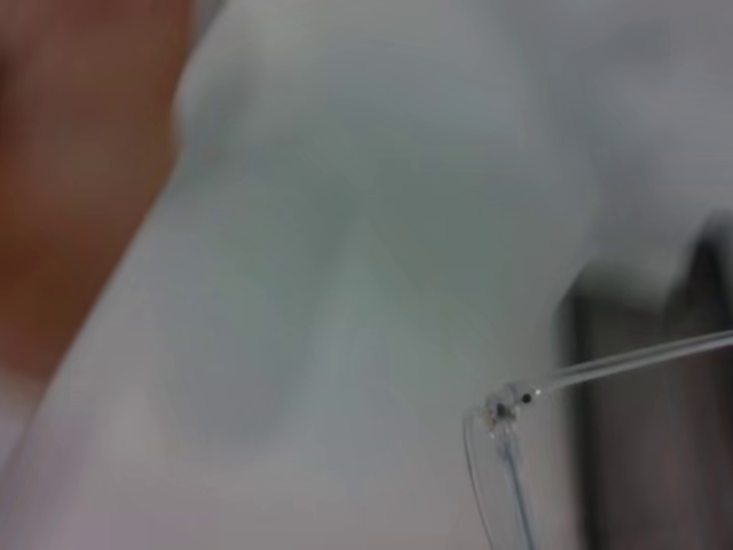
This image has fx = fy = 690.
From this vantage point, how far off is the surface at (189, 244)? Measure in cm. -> Around 37.6 cm.
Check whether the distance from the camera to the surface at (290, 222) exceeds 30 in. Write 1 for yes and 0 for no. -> 0
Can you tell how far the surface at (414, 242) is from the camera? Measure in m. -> Around 0.419 m.
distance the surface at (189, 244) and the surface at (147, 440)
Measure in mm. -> Around 109 mm.
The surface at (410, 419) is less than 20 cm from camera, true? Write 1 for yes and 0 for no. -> 0
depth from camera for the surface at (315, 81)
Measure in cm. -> Around 46.1 cm.
